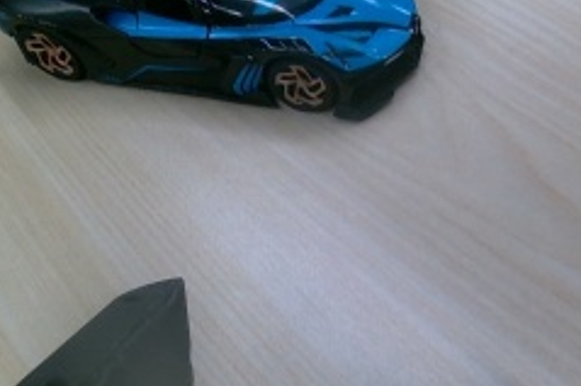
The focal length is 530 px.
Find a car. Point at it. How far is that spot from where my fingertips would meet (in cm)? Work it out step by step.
Where the fingertips would meet: at (391, 304), depth ≈ 11.2 cm
Car: at (305, 47), depth ≈ 15.3 cm
Forward = object depth - fingertip depth = 15.3 - 11.2 = 4.1 cm
Right of the fingertips ≈ -2.2 cm
Down from the fingertips ≈ -7.2 cm
Straight-line distance = √(forward² + right² + down²) = √(4.1² + (-2.2)² + (-7.2)²) = 8.6 cm
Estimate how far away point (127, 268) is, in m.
0.150
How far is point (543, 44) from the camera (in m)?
0.187
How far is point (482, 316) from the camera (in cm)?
13.9
